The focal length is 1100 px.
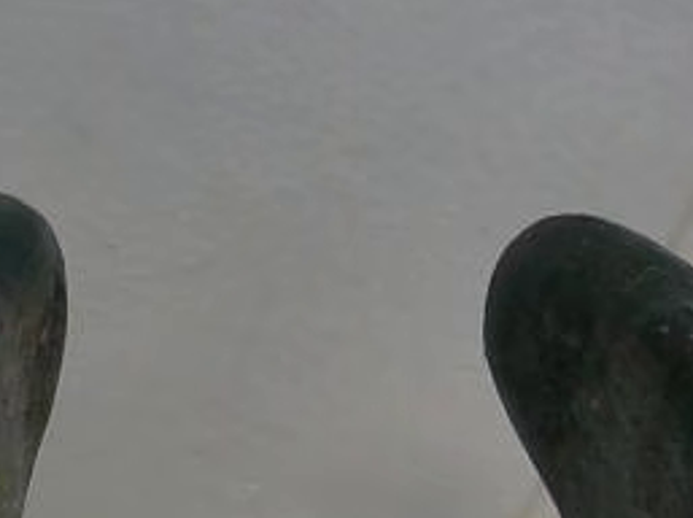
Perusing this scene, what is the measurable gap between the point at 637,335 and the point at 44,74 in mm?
358

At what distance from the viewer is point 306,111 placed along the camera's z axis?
442 mm

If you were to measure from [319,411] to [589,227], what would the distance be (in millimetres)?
443

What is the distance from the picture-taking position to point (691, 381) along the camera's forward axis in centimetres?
7.6

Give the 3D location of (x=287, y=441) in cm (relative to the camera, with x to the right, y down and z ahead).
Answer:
(-2.9, 8.7, 53.9)

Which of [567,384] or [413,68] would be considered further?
[413,68]

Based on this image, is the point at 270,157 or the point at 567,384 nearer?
the point at 567,384

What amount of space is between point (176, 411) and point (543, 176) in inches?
7.76

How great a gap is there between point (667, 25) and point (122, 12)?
22.1 centimetres

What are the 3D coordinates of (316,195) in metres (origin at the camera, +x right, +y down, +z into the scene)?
(-0.012, -0.027, 0.465)

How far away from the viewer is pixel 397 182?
471 millimetres

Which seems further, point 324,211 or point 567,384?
point 324,211

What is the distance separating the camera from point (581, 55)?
0.46 meters

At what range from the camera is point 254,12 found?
41.1 centimetres

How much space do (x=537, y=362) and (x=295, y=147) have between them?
357 mm

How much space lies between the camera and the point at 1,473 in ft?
0.25

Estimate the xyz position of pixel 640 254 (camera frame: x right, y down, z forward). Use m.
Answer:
(0.024, -0.001, 0.094)

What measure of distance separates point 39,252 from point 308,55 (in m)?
0.34

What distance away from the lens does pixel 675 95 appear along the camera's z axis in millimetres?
478

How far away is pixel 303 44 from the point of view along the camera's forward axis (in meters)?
0.42

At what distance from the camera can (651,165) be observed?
1.631 feet
